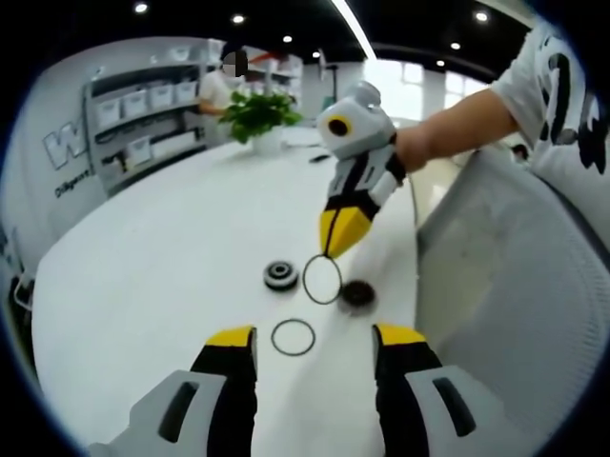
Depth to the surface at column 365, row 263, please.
Estimated at 10.8in.
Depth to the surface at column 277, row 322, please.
Estimated at 7.9in.
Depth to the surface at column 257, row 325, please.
Estimated at 7.8in.
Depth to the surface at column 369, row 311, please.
Estimated at 8.3in.
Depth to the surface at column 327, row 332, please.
Estimated at 7.5in.
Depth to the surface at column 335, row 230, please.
Estimated at 7.2in.
